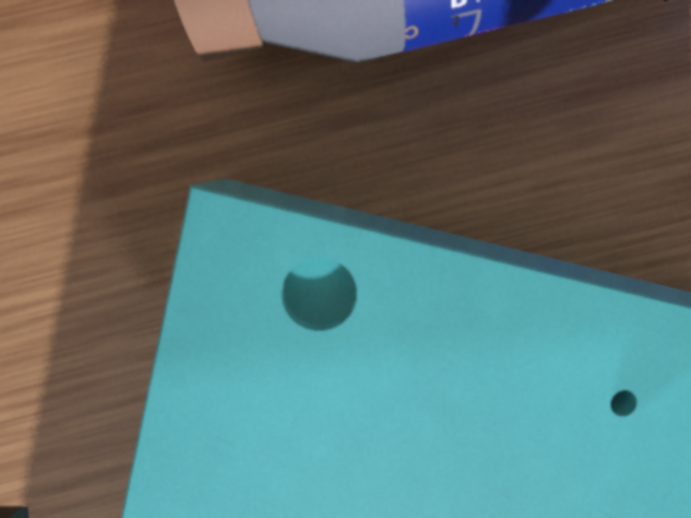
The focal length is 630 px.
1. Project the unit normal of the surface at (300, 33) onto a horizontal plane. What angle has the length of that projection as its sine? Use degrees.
67°
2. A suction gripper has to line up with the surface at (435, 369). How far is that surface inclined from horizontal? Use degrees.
0°
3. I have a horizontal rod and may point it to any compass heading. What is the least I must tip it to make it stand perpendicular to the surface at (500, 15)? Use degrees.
18°
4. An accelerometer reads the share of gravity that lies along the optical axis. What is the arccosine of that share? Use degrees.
9°
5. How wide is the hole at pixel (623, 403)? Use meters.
0.006 m
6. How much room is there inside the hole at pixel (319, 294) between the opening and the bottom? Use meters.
0.005 m
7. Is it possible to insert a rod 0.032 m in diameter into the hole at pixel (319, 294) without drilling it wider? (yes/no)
no
